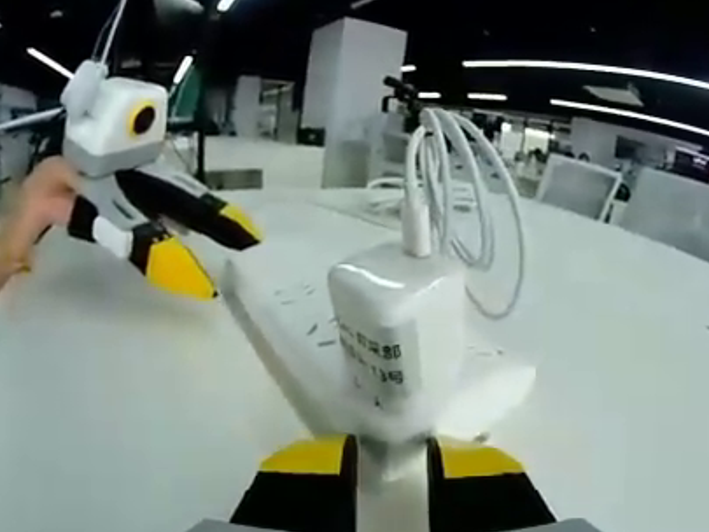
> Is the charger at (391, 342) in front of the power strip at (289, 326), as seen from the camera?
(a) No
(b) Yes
(b) Yes
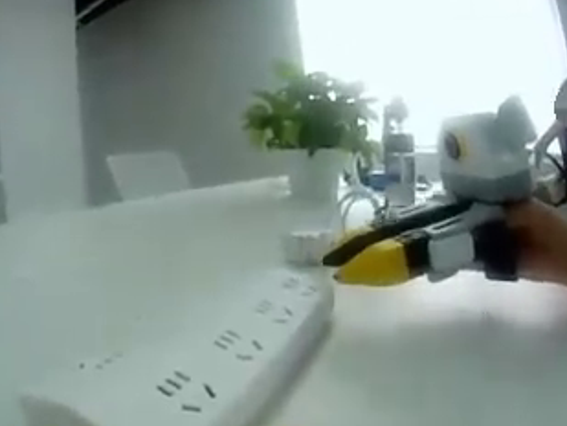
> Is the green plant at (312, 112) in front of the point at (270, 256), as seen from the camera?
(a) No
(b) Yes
(a) No
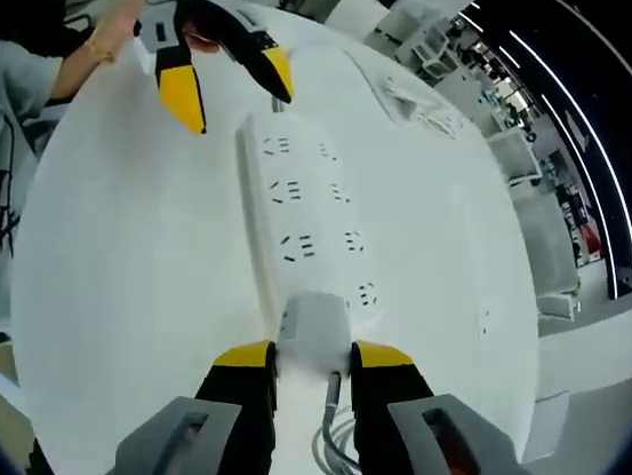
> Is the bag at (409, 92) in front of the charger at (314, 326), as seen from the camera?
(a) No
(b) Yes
(a) No
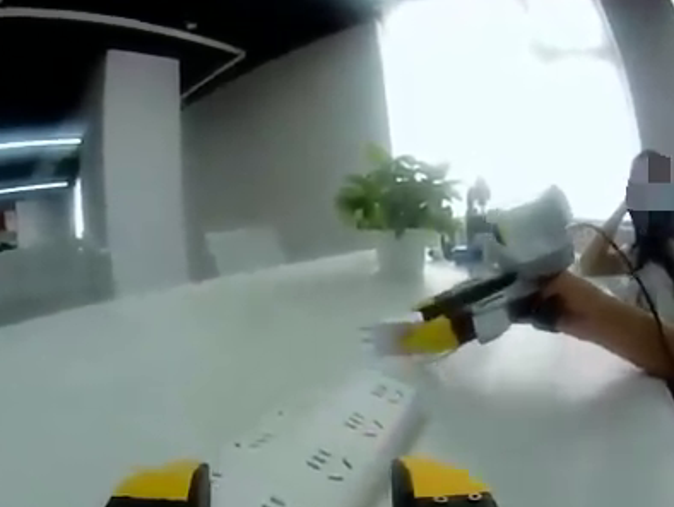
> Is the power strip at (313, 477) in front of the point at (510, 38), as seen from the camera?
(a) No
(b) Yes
(b) Yes
